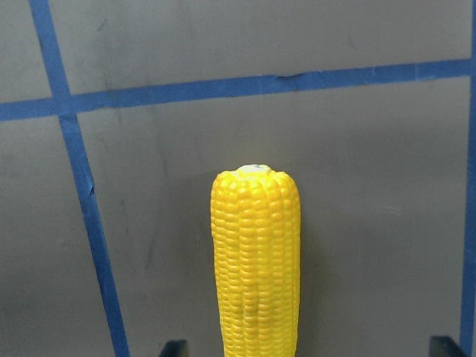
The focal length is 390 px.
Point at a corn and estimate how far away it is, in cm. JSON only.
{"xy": [254, 204], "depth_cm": 19.4}
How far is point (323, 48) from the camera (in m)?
0.221
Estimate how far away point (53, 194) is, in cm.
23.4
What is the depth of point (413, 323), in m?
0.272
